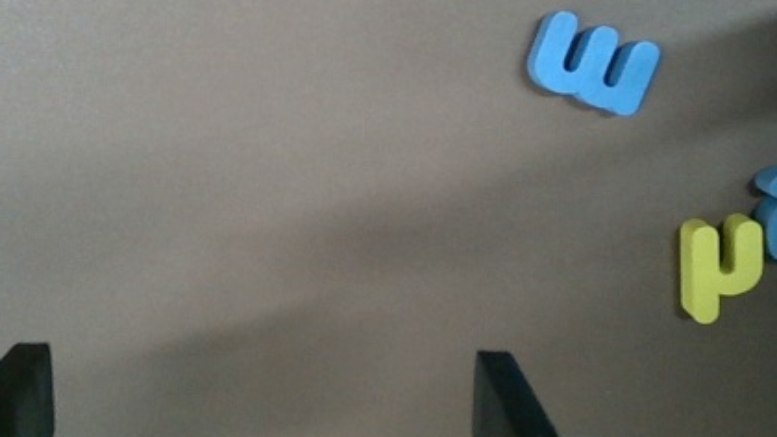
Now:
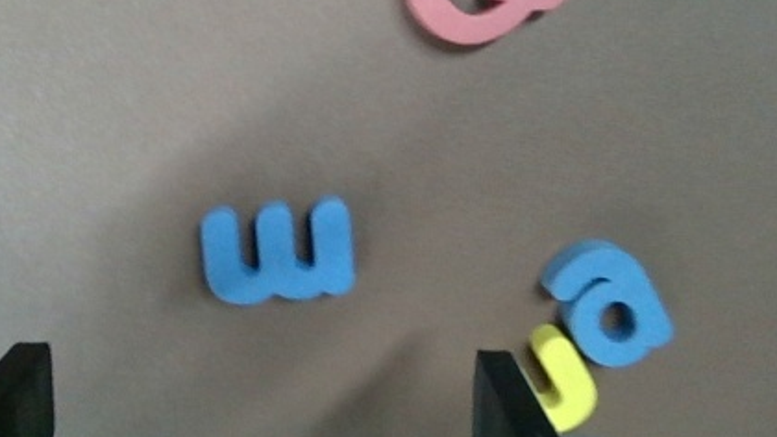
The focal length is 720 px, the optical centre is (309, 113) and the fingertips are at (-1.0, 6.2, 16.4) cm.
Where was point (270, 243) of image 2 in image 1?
[594, 54]
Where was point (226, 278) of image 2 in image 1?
[546, 63]
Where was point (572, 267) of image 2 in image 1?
out of view
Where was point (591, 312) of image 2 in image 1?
out of view
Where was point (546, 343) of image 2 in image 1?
[743, 223]
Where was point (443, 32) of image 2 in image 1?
out of view
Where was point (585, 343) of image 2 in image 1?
[771, 236]
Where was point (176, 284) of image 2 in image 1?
[502, 49]
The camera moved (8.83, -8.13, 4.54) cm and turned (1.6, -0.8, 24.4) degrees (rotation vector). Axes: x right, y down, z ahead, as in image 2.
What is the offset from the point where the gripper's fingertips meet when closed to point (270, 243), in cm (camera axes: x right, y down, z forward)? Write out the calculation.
Same point in image 1: (594, 54)
Lens distortion: small
Corrected for the turn = (594, 54) rotated by (-1.6, 0.8, -24.4) degrees = (558, -41)
Parallax in x = 558 − 270 = 288 px
Pixels from centre = 558 − 309 = 249 px
Depth = (focal length × move right − pixels from centre × move ahead) ÷ parallax = (720 × 8.83 − 249 × 4.54) ÷ 288 = (6357.6 − 1130.46) ÷ 288 = 5227.14 ÷ 288 = 18.1 cm
Right of the camera = (x − centre x) × depth ÷ focal length = (270 − 309) × 18.1 ÷ 720 = -1.0 cm
Down from the camera = (y − centre y) × depth ÷ focal length = (243 − 113) × 18.1 ÷ 720 = 3.3 cm
Offset = (right, down, depth) − fingertips = (-1.0, 3.3, 18.1) − (-1.0, 6.2, 16.4) = (0.0, -2.9, 1.7) cm
Would closing now pinch that exact spot? no
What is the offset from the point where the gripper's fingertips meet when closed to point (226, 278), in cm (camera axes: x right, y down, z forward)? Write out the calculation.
Same point in image 1: (546, 63)
Lens distortion: small
Corrected for the turn = (546, 63) rotated by (-1.6, 0.8, -24.4) degrees = (518, -13)
Parallax in x = 518 − 226 = 292 px
Pixels from centre = 518 − 309 = 209 px
Depth = (focal length × move right − pixels from centre × move ahead) ÷ parallax = (720 × 8.83 − 209 × 4.54) ÷ 292 = (6357.6 − 948.86) ÷ 292 = 5408.74 ÷ 292 = 18.5 cm
Right of the camera = (x − centre x) × depth ÷ focal length = (226 − 309) × 18.5 ÷ 720 = -2.1 cm
Down from the camera = (y − centre y) × depth ÷ focal length = (278 − 113) × 18.5 ÷ 720 = 4.2 cm
Offset = (right, down, depth) − fingertips = (-2.1, 4.2, 18.5) − (-1.0, 6.2, 16.4) = (-1.1, -2.0, 2.1) cm
Would closing now pinch that exact spot? no
